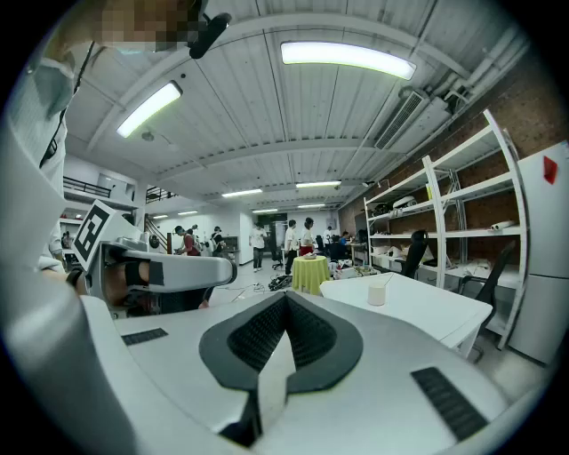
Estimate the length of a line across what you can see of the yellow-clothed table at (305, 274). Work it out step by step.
True size ≈ 67.4 cm
Edge pixels: (292, 274), (329, 274)
Size in the image = 329 - 292 = 37 px
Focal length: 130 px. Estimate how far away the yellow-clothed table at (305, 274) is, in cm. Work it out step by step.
Distance from the camera = focal length * true size / size in the image = 130 * 67.4 / 37 = 236.8 cm
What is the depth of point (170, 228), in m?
4.864
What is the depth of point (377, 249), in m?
2.834
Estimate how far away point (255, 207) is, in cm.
561.1
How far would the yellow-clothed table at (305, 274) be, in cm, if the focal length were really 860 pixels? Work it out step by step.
Distance from the camera = focal length * true size / size in the image = 860 * 67.4 / 37 = 1566.6 cm
